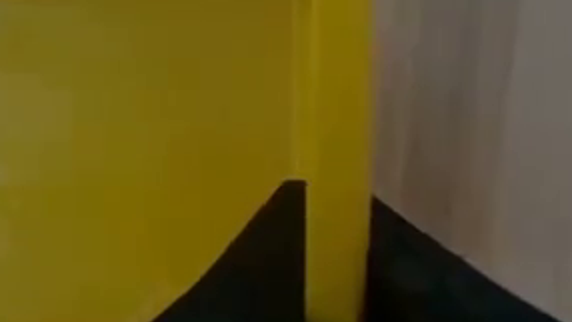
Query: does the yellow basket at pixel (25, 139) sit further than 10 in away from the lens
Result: Nope
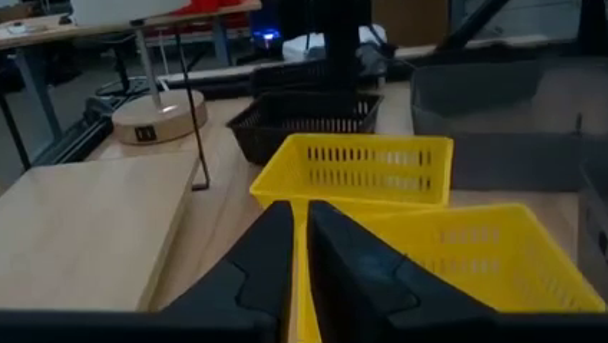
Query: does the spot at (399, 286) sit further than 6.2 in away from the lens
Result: Nope
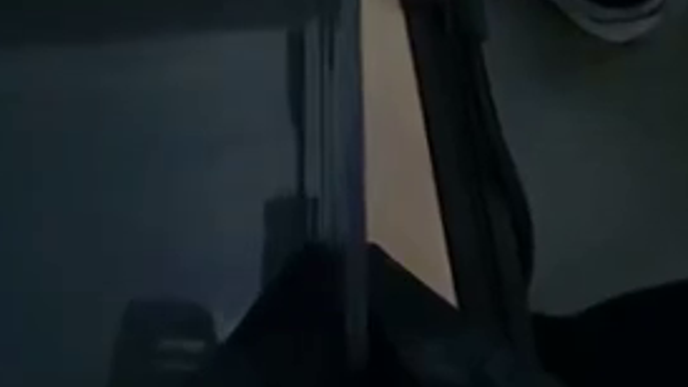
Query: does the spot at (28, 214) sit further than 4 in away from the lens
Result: Yep
